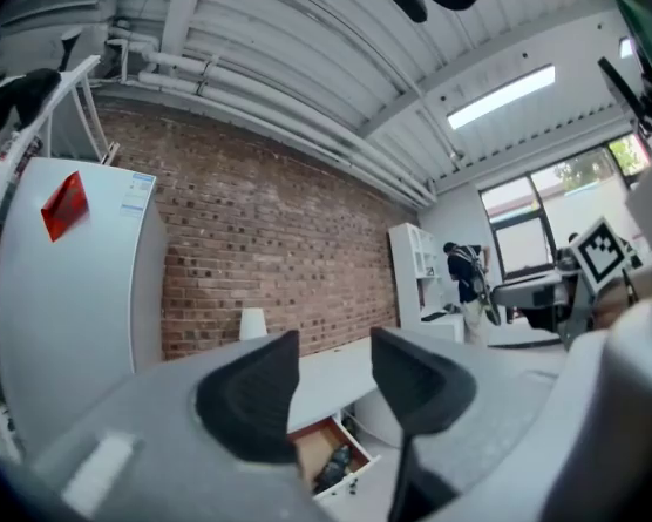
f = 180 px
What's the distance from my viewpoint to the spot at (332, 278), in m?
1.475 meters
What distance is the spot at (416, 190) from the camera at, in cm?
239.0 centimeters
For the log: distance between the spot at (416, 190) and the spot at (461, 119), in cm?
138.8 centimeters
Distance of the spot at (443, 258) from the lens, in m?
2.398 meters
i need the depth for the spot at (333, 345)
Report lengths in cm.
136.5 centimeters
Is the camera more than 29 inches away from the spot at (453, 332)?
yep
